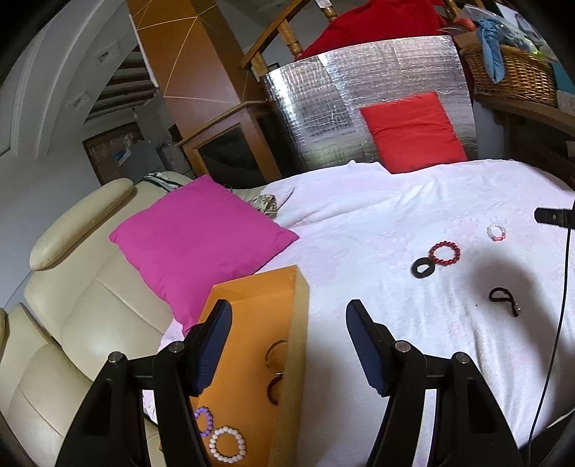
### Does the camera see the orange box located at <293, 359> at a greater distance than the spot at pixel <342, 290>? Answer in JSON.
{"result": false}

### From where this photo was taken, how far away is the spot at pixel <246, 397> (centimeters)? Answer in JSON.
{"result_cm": 28.2}

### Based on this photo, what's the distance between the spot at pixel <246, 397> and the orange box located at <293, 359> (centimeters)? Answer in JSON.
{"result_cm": 11.1}

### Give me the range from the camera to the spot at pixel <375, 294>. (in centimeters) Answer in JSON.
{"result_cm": 34.9}

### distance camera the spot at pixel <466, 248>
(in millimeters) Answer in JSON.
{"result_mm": 319}

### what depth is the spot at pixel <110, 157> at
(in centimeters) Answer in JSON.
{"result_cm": 309.3}

